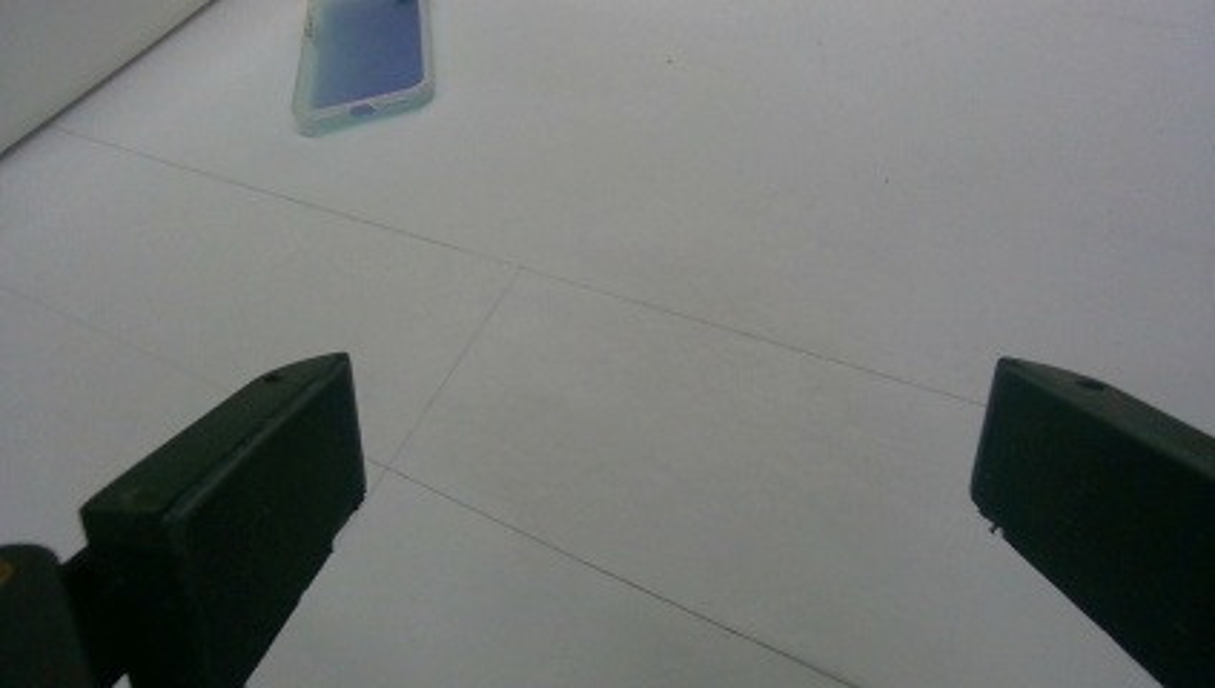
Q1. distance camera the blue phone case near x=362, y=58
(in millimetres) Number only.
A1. 353

